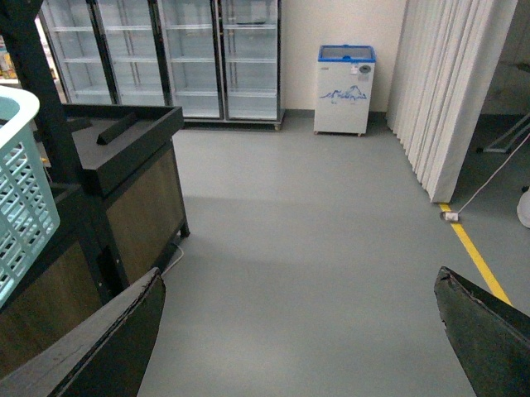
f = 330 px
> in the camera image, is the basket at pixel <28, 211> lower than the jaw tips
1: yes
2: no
2
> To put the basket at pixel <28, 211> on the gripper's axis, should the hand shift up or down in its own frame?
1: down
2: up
1
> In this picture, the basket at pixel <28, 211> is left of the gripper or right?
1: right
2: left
2
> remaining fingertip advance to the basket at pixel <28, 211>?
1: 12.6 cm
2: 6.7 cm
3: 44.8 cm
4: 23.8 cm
4
